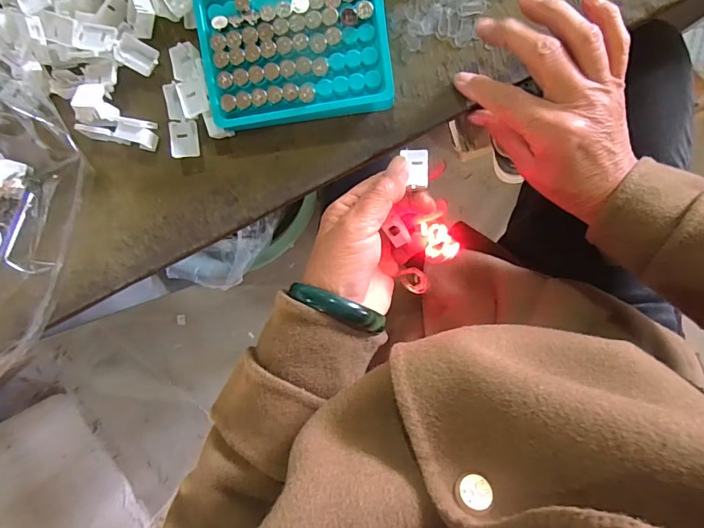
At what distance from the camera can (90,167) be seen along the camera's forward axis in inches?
13.64

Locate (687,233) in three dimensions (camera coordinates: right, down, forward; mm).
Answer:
(210, -19, 248)

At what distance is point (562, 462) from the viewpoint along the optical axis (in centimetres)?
15.8

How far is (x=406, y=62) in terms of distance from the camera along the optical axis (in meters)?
0.302

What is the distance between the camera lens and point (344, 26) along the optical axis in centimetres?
28.4

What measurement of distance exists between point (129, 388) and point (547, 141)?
124.3cm

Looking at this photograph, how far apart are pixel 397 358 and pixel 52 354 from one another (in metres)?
1.238

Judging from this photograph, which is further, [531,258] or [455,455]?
[531,258]

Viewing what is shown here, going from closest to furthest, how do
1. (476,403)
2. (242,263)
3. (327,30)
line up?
(476,403) < (327,30) < (242,263)

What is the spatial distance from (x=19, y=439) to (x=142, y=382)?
263mm

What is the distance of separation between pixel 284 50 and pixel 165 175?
135mm

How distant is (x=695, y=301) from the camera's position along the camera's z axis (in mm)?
266

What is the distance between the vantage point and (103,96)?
0.325m

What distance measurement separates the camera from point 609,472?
0.484 ft

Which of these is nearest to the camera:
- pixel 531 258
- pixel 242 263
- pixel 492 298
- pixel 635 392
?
pixel 635 392

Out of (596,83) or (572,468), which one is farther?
(596,83)

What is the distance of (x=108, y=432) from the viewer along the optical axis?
118.6cm

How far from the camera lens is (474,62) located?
0.294 metres

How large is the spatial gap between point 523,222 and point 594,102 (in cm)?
21.0

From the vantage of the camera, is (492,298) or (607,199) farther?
(492,298)

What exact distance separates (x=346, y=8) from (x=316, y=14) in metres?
0.020

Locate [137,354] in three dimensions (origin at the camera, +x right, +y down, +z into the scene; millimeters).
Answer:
(-554, 236, 1167)

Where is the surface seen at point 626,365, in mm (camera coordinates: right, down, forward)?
(142, 52, 210)
